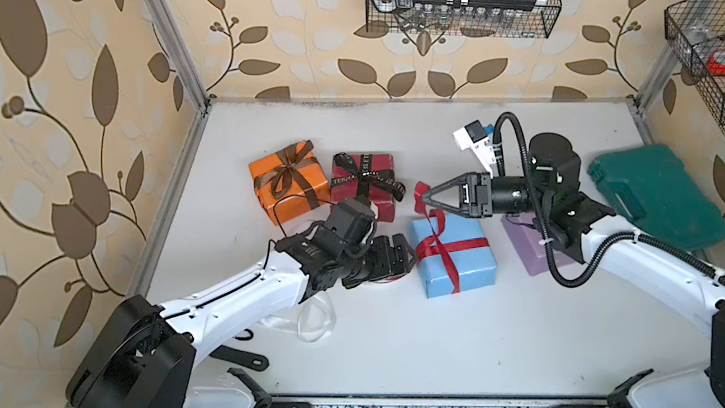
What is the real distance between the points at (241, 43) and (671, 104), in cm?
107.4
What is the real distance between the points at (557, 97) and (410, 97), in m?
0.398
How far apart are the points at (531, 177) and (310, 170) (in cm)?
52.3
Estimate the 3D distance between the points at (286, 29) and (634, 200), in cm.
86.4
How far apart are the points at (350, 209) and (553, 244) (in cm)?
28.2
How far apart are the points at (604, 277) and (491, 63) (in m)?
0.696
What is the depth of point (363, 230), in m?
0.686
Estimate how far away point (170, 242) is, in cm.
98.2
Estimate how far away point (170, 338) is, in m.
0.449
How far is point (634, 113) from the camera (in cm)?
122.6
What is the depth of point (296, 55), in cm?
114.9
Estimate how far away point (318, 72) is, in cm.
119.1
